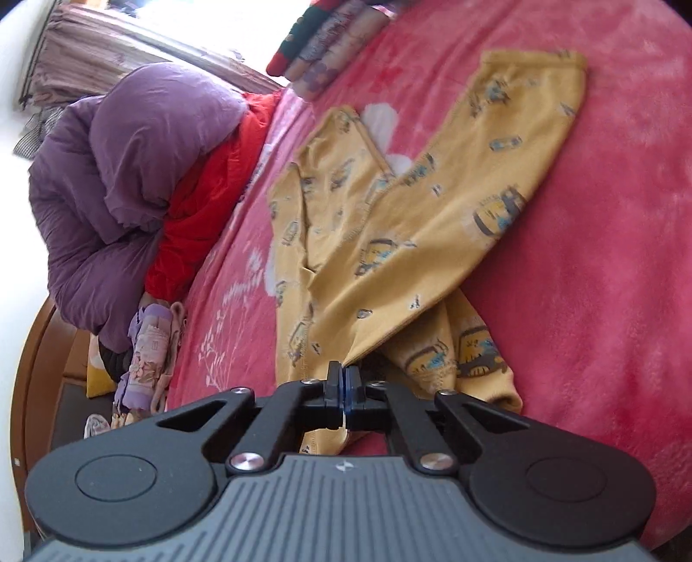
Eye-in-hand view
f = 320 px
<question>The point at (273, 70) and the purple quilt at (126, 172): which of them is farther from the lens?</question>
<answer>purple quilt at (126, 172)</answer>
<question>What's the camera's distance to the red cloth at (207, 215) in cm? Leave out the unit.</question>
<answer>62.7</answer>
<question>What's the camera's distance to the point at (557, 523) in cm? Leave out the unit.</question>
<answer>3.3</answer>
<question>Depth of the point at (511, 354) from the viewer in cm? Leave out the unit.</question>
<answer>12.0</answer>
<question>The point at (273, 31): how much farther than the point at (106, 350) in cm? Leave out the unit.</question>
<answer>146.6</answer>
